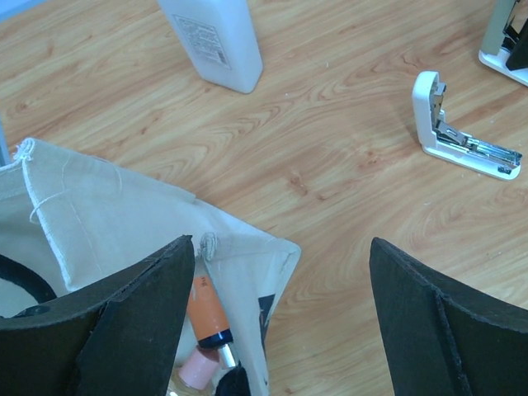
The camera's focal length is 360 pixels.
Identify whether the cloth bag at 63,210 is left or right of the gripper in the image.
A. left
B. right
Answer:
A
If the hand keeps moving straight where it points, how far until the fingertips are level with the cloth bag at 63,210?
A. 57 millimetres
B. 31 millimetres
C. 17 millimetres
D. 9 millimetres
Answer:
B
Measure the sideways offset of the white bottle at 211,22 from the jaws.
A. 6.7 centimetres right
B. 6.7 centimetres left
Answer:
B
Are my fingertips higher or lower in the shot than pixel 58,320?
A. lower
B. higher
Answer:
B
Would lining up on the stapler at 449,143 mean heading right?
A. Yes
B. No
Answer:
A
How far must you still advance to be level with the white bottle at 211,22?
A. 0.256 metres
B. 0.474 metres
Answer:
A
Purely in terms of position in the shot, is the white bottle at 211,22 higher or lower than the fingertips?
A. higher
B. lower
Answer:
A
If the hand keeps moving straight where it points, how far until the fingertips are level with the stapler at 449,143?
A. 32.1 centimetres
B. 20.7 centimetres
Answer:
B
